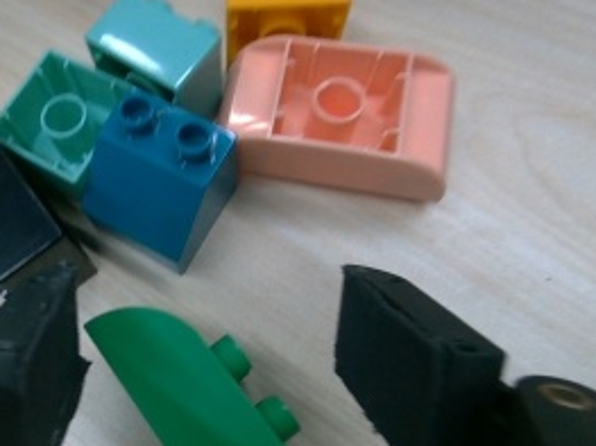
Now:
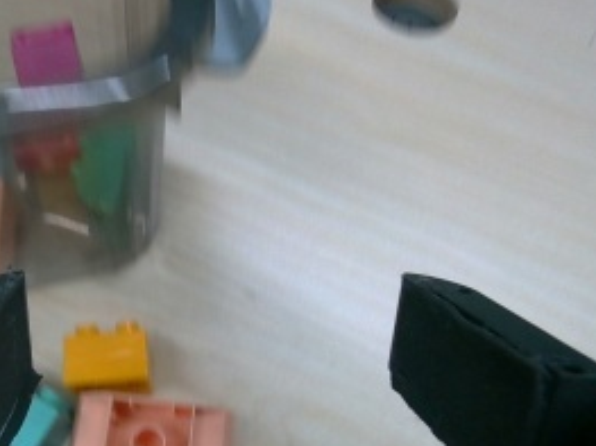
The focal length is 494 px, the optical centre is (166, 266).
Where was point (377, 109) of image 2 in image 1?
out of view
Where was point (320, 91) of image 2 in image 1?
out of view
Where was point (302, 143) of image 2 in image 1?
out of view
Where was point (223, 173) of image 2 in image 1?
out of view
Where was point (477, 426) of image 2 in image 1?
on the gripper
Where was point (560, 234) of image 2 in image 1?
out of view
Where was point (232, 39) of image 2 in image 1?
out of view
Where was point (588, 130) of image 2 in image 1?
out of view
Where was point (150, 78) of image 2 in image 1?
out of view
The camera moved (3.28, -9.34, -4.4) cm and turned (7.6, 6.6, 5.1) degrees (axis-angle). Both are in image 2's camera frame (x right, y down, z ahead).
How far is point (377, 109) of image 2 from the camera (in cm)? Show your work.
Same point in image 1: out of view, so can't triangulate
Estimated depth ≈ 26.2 cm
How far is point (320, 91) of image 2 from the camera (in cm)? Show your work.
Same point in image 1: out of view, so can't triangulate
Estimated depth ≈ 26.9 cm
